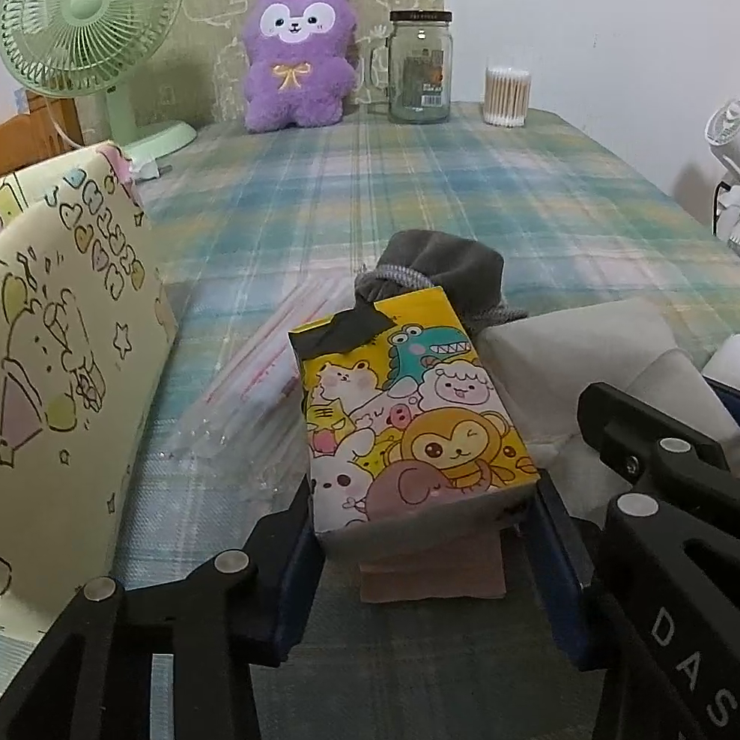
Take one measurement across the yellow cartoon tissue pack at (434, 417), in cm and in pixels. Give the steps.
True size ~ 4.7 cm
Opposite edges: (308, 441), (503, 405)
Apparent size = sqrt((503 - 308)**2 + (441 - 405)**2) = 198 px
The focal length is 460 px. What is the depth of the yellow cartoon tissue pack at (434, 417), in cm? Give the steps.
Depth = focal length * true size / apparent size = 460 * 4.7 / 198 = 10.9 cm
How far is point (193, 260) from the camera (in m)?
0.25
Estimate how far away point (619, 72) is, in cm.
56.8
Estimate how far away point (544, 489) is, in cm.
9.7
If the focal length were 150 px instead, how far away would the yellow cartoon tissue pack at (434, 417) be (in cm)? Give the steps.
Depth = focal length * true size / apparent size = 150 * 4.7 / 198 = 3.6 cm
